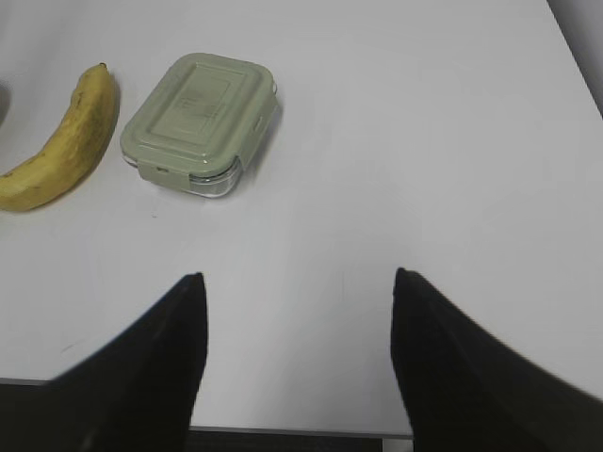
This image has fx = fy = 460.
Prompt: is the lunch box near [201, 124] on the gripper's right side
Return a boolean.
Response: False

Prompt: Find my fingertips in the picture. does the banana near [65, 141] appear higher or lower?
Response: The banana near [65, 141] is higher in the picture.

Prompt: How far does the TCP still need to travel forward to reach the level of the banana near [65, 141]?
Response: Around 0.303 metres forward.

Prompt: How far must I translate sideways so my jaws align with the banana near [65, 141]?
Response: 0.200 metres left, approximately.

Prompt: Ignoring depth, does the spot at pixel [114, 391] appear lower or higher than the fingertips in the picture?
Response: In the picture, the spot at pixel [114, 391] appears lower than the fingertips.

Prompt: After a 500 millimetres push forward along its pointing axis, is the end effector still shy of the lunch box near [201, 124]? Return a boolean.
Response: False

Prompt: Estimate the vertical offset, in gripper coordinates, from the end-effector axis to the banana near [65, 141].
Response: Move 0.043 metres down.

